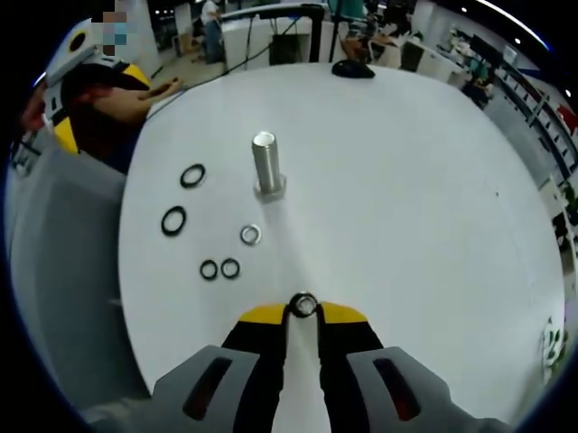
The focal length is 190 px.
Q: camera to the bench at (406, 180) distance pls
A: 0.200 meters.
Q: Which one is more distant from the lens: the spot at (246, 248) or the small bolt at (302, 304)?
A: The spot at (246, 248).
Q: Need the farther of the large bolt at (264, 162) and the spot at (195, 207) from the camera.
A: The spot at (195, 207).
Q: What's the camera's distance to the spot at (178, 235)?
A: 0.166 meters.
